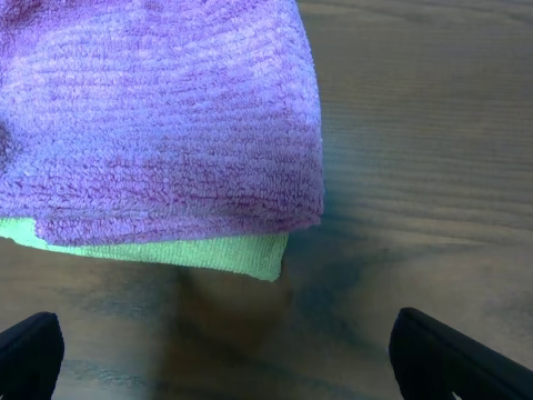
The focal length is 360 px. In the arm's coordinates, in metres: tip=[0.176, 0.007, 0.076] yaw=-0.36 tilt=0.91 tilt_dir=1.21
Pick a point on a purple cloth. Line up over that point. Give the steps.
Purple cloth: at (133, 133)
Where the gripper would land: (216, 351)
Error right in the picture ≈ -0.034 m
Error up in the picture ≈ 0.079 m
Picture right, in the arm's axes = (cos(yaw), sin(yaw)) = (cos(-0.36), sin(-0.36)) = (0.936, -0.352)
Picture up, in the arm's axes = (-sin(yaw), cos(yaw)) = (0.352, 0.936)
Move = error right * picture right + error up * picture up = -0.034 * (0.936, -0.352) + 0.079 * (0.352, 0.936) = (-0.004, 0.086) m
Goal = tip + move = (0.176, 0.007) + (-0.004, 0.086) = (0.172, 0.093) m
Length of the move = sqrt((-0.004)^2 + 0.086^2) = 0.086 m
Lined up before moving (within 0.02 m)? 0.086 >= 0.02, so no
